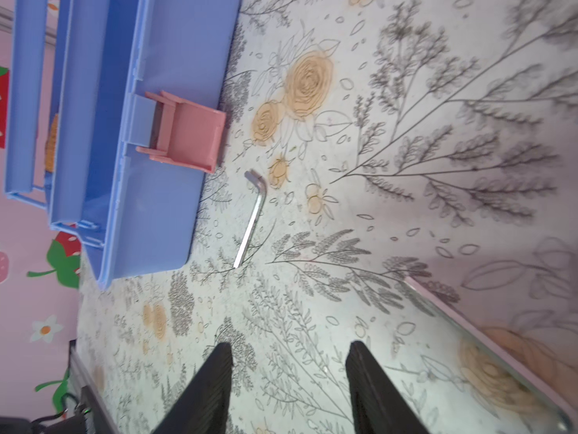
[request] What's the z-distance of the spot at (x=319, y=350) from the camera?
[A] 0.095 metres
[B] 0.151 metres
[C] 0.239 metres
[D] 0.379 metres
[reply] [B] 0.151 metres
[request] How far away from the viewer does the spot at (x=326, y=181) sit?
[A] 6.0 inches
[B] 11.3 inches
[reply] [A] 6.0 inches
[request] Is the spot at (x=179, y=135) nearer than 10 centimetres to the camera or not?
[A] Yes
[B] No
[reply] [B] No
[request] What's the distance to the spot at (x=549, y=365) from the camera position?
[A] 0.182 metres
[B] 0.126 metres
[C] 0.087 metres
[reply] [C] 0.087 metres
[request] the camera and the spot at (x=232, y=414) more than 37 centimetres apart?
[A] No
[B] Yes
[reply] [A] No
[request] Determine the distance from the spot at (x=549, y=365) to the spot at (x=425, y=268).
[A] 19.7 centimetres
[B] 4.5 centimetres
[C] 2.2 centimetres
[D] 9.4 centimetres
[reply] [B] 4.5 centimetres
